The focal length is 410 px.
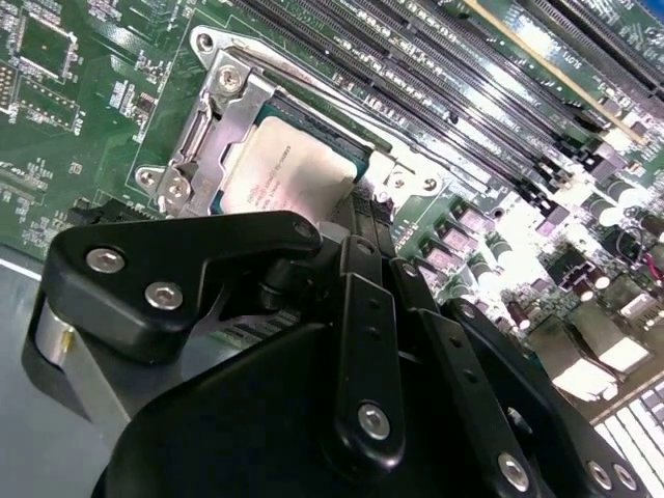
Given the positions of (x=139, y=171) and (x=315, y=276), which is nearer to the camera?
(x=315, y=276)

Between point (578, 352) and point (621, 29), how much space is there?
121 mm

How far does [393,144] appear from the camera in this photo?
150 mm

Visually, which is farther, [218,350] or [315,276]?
[218,350]

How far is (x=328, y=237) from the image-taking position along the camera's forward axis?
0.125 m

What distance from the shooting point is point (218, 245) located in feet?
0.293

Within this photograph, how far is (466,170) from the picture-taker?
6.15 inches

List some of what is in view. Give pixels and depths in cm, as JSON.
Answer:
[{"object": "cpu", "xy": [279, 166], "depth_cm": 14.7}]

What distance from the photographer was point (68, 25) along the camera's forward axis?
0.132 m

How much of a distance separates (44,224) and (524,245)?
0.202 m

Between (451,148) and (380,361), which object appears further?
(451,148)

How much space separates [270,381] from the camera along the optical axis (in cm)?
7.0

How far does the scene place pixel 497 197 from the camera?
162 millimetres

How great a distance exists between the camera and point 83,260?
6.9cm

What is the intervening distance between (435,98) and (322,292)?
3.17 inches

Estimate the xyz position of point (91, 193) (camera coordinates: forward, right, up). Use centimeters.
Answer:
(16.3, -9.5, 2.1)

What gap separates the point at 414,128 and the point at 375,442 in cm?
11.5

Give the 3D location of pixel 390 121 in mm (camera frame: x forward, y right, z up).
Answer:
(146, 21, 44)
